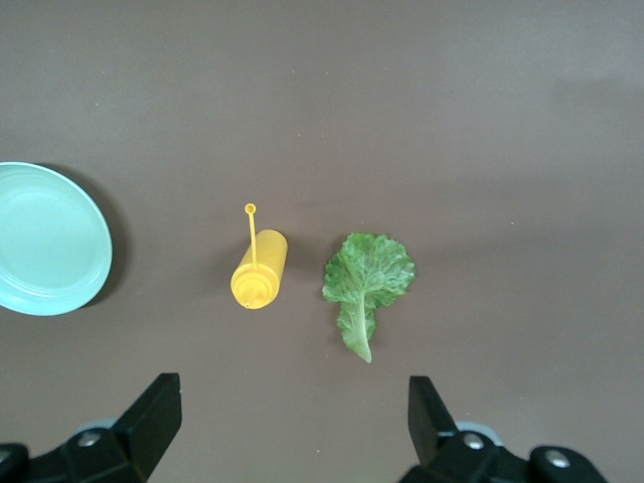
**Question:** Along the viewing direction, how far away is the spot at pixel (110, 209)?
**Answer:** 49.8 centimeters

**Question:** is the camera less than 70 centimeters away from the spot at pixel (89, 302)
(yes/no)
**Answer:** yes

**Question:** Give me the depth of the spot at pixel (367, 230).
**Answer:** 51.3 centimeters

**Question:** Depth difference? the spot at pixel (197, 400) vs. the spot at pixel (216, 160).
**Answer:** 9.6 centimeters

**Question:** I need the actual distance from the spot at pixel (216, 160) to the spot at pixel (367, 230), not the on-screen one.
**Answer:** 21.2 centimeters

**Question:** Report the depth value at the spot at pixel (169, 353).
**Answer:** 55.6 centimeters

